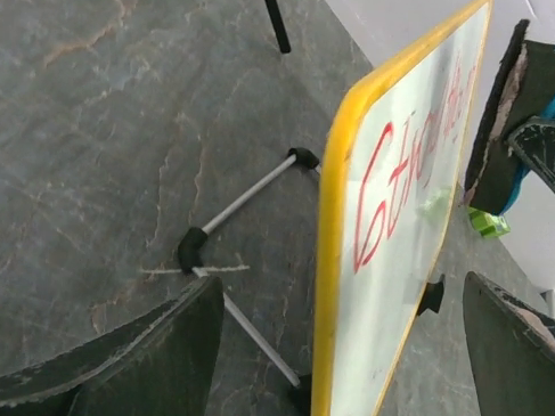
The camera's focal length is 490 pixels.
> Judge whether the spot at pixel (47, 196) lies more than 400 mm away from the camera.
No
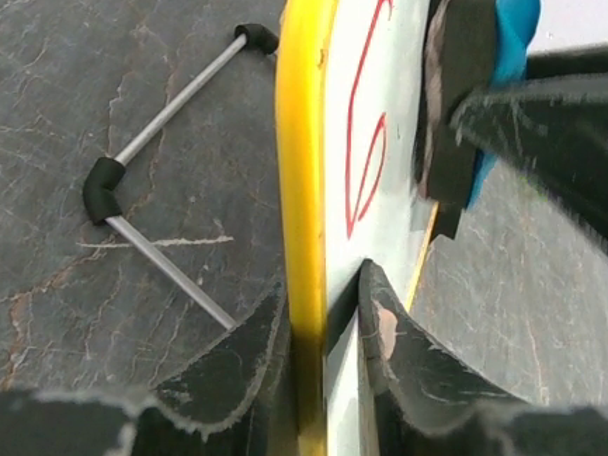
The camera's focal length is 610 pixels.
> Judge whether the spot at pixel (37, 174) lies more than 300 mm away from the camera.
No
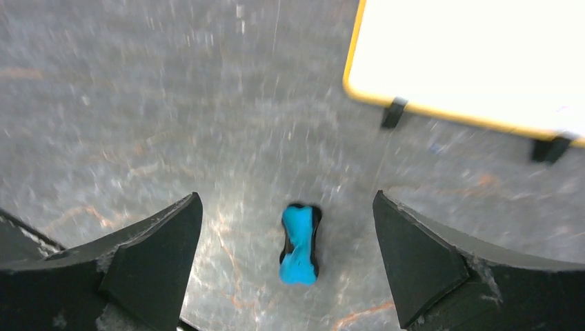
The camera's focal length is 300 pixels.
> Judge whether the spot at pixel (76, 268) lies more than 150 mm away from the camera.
No
